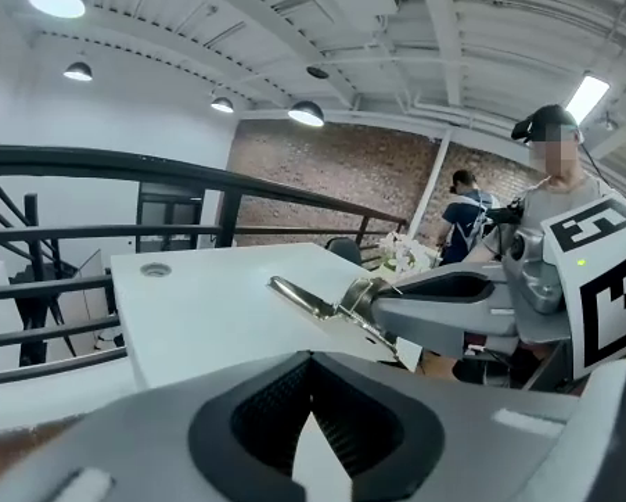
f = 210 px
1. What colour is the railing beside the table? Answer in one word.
Black
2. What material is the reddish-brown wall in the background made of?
Exposed brick
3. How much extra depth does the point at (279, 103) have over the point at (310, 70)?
Approx. 2.19 meters.
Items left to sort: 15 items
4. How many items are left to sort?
There are 15 items left to sort.
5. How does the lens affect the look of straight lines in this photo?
The wide-angle lens makes straight lines, such as the ceiling beams and railing, look curved.
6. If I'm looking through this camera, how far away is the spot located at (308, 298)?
Approx. 0.18 meters.
